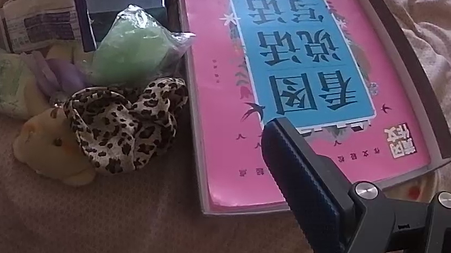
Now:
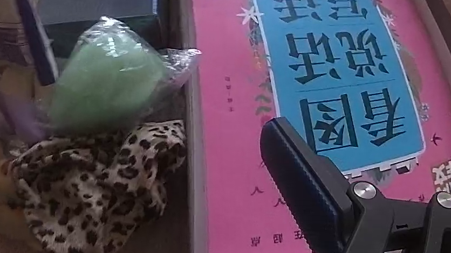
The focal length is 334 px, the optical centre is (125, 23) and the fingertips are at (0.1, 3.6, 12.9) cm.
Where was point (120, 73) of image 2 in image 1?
[144, 39]
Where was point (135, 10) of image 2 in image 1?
[150, 4]
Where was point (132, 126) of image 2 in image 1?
[150, 80]
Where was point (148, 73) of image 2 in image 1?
[162, 41]
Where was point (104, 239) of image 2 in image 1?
[134, 153]
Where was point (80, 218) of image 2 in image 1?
[116, 137]
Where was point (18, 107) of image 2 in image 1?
[66, 68]
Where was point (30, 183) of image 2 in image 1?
[80, 114]
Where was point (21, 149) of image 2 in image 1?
[69, 96]
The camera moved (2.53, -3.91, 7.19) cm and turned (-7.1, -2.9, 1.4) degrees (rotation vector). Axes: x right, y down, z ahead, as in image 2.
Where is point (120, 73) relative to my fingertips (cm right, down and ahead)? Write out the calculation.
Match in image 1: (144, 39)
Lens distortion: small
Corrected for the turn = (144, 39) rotated by (7.1, 2.9, -1.4) degrees = (161, -3)
Disparity in y = -3 − 73 = -76 px
Pixels from centre = -3 − 23 = -26 px
Depth = (focal length × move down − pixels from centre × move ahead) ÷ disparity = (334 × (-3.91) − (-26) × 7.19) ÷ (-76) = (-1305.94 − (-186.94)) ÷ (-76) = -1119 ÷ (-76) = 14.7 cm
Right of the camera = (x − centre x) × depth ÷ focal length = (120 − 125) × 14.7 ÷ 334 = -0.2 cm
Down from the camera = (y − centre y) × depth ÷ focal length = (73 − 23) × 14.7 ÷ 334 = 2.2 cm
From the fingertips = (right, down, depth) − fingertips = (-0.2, 2.2, 14.7) − (0.1, 3.6, 12.9) = (-0.3, -1.4, 1.8) cm
Between the fingers? no
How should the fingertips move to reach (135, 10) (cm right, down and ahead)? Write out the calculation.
Match in image 1: (150, 4)
Lens distortion: small
Corrected for the turn = (150, 4) rotated by (7.1, 2.9, -1.4) degrees = (167, -39)
Disparity in y = -39 − 10 = -49 px
Pixels from centre = -39 − 23 = -62 px
Depth = (focal length × move down − pixels from centre × move ahead) ÷ disparity = (334 × (-3.91) − (-62) × 7.19) ÷ (-49) = (-1305.94 − (-445.78)) ÷ (-49) = -860.16 ÷ (-49) = 17.6 cm
Right of the camera = (x − centre x) × depth ÷ focal length = (135 − 125) × 17.6 ÷ 334 = 0.5 cm
Down from the camera = (y − centre y) × depth ÷ focal length = (10 − 23) × 17.6 ÷ 334 = -0.7 cm
From the fingertips = (right, down, depth) − fingertips = (0.5, -0.7, 17.6) − (0.1, 3.6, 12.9) = (0.4, -4.3, 4.7) cm
Between the fingers? no
